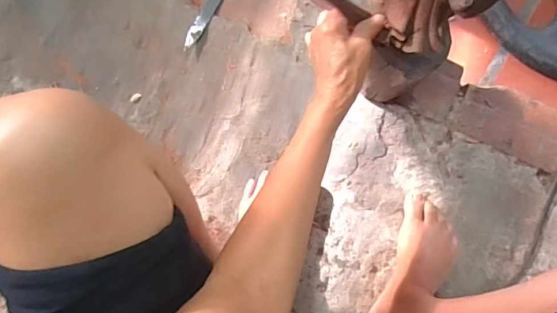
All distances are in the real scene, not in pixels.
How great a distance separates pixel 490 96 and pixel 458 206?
0.169 metres

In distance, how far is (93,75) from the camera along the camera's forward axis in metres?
0.644

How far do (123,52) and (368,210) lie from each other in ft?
1.455

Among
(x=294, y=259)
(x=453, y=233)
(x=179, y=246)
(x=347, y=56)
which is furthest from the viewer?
(x=453, y=233)

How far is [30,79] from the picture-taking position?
646 mm

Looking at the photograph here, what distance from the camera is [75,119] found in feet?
0.825

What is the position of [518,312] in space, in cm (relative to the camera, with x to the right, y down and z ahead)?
(22.2, 14.5, 39.4)

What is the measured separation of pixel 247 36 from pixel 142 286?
447 millimetres

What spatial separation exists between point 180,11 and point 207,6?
0.043 metres

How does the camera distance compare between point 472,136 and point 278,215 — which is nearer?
point 278,215

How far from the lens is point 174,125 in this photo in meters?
0.641

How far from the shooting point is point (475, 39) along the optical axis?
0.711 metres

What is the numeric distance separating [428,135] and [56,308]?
534mm

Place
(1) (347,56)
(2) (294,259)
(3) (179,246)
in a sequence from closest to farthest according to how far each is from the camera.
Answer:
(3) (179,246) → (2) (294,259) → (1) (347,56)

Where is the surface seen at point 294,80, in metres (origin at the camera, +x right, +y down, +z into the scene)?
(0.025, -0.113, 0.630)

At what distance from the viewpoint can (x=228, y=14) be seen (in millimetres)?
634

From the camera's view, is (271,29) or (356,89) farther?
(271,29)

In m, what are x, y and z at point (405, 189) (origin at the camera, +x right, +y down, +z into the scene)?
(0.188, 0.050, 0.625)

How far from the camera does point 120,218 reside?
0.266m

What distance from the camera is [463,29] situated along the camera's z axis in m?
0.707

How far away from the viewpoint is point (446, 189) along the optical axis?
0.619 meters

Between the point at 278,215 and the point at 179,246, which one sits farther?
the point at 278,215

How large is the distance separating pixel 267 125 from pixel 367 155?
0.157 meters
